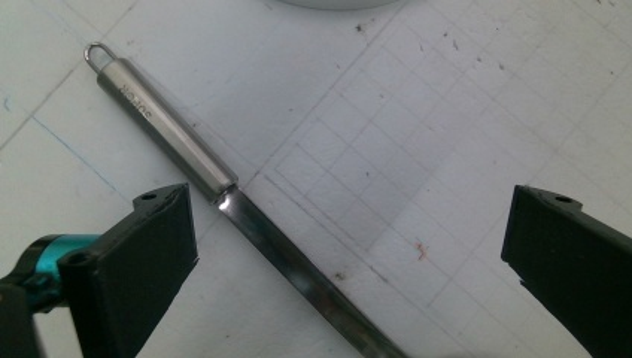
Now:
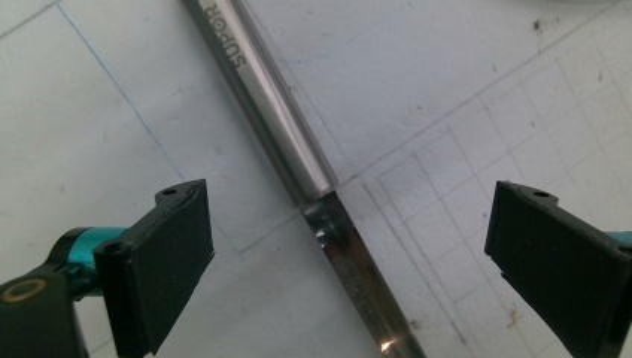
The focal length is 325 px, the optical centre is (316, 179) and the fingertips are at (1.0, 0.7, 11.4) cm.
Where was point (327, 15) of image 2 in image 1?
[207, 69]
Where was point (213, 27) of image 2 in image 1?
[127, 99]
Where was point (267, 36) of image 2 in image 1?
[170, 94]
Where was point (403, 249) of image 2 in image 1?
[311, 218]
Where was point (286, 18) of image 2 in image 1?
[180, 79]
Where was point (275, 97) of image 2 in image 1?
[177, 132]
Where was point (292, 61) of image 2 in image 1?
[192, 106]
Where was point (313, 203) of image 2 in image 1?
[221, 196]
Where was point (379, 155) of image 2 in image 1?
[271, 152]
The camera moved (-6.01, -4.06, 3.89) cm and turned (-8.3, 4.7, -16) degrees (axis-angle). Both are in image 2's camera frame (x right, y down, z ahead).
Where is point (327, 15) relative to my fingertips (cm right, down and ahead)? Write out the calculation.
In image 1: (207, 69)
Lens distortion: small
With the camera's turn undone = (207, 69) rotated by (8.3, -4.7, 16) degrees = (213, -23)
Disparity in x = 213 − 327 = -114 px
Pixels from centre = 213 − 316 = -103 px
Depth = (focal length × move right − pixels from centre × move ahead) ÷ disparity = (325 × (-6.01) − (-103) × 3.89) ÷ (-114) = (-1953.25 − (-400.67)) ÷ (-114) = -1552.58 ÷ (-114) = 13.6 cm
Right of the camera = (x − centre x) × depth ÷ focal length = (327 − 316) × 13.6 ÷ 325 = 0.5 cm
Down from the camera = (y − centre y) × depth ÷ focal length = (15 − 179) × 13.6 ÷ 325 = -6.9 cm
From the fingertips = (right, down, depth) − fingertips = (0.5, -6.9, 13.6) − (1.0, 0.7, 11.4) = (-0.5, -7.6, 2.2) cm
Is that point where the fingertips would close? no
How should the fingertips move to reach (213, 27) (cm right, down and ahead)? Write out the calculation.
In image 1: (127, 99)
Lens distortion: small
With the camera's turn undone = (127, 99) rotated by (8.3, -4.7, 16) degrees = (117, -18)
Disparity in x = 117 − 213 = -96 px
Pixels from centre = 117 − 316 = -199 px
Depth = (focal length × move right − pixels from centre × move ahead) ÷ disparity = (325 × (-6.01) − (-199) × 3.89) ÷ (-96) = (-1953.25 − (-774.11)) ÷ (-96) = -1179.14 ÷ (-96) = 12.3 cm
Right of the camera = (x − centre x) × depth ÷ focal length = (213 − 316) × 12.3 ÷ 325 = -3.9 cm
Down from the camera = (y − centre y) × depth ÷ focal length = (27 − 179) × 12.3 ÷ 325 = -5.8 cm
From the fingertips = (right, down, depth) − fingertips = (-3.9, -5.8, 12.3) − (1.0, 0.7, 11.4) = (-4.9, -6.5, 0.9) cm
Is that point where the fingertips would close? no
